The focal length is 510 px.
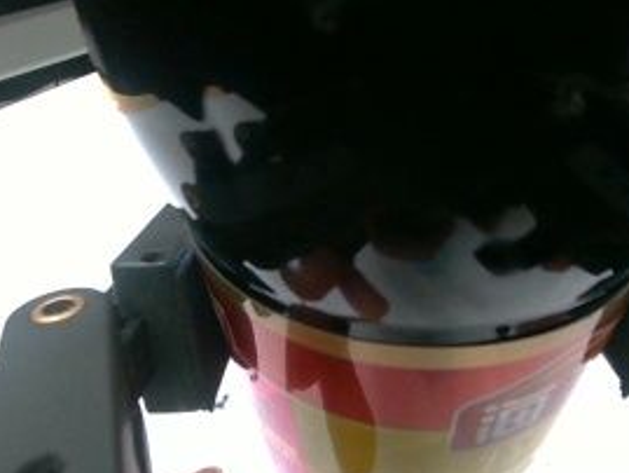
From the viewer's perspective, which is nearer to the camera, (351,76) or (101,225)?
(351,76)

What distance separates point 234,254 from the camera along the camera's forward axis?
0.063 m

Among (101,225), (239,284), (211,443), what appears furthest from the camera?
(101,225)

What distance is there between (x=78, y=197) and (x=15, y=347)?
0.324 metres

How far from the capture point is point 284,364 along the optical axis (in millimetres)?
73

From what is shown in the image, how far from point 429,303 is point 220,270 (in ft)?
0.092

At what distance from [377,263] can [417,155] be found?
0.014 meters

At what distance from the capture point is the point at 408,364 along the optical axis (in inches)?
2.51

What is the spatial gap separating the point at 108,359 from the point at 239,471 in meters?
0.179

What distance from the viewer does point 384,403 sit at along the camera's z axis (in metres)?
0.072

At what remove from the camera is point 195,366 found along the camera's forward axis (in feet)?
0.284

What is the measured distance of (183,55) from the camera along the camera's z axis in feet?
0.174

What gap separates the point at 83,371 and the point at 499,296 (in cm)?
5.3

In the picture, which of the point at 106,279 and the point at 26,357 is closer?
the point at 26,357

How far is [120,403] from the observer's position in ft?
0.204

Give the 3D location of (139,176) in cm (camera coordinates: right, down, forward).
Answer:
(-14.6, -5.0, 44.8)

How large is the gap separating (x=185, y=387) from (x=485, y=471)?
0.169 feet

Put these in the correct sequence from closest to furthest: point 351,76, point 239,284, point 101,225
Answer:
point 351,76
point 239,284
point 101,225

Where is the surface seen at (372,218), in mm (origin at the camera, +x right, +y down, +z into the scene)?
(6, -2, 51)

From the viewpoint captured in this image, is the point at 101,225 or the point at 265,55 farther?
the point at 101,225

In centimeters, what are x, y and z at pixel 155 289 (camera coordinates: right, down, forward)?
(-2.4, 0.8, 8.1)

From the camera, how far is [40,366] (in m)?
0.068

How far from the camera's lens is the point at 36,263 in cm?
28.8
